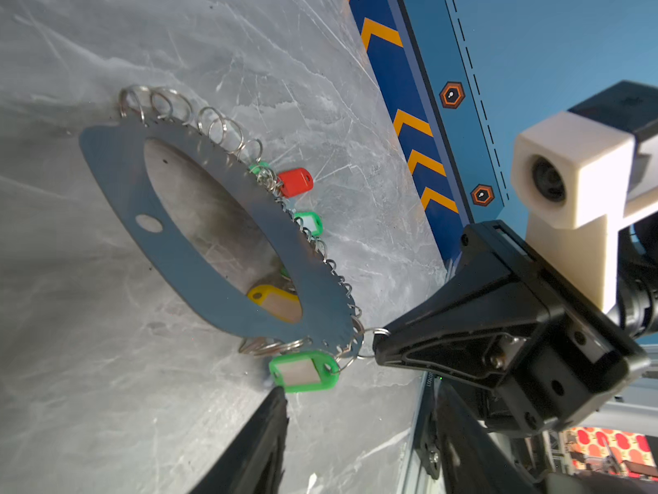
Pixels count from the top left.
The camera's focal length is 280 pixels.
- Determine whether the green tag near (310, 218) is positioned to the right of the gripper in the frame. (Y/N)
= N.
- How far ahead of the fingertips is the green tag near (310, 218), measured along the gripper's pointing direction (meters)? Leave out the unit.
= 0.170
